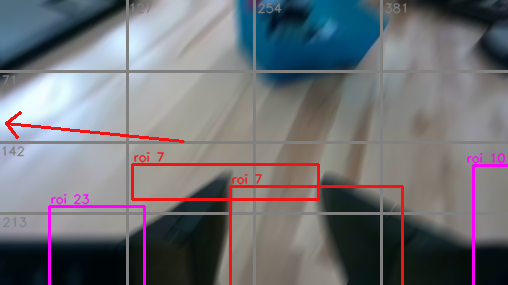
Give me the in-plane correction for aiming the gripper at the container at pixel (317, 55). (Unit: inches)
2.7 inches right, 2.0 inches up
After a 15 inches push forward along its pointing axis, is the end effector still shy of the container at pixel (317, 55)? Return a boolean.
False
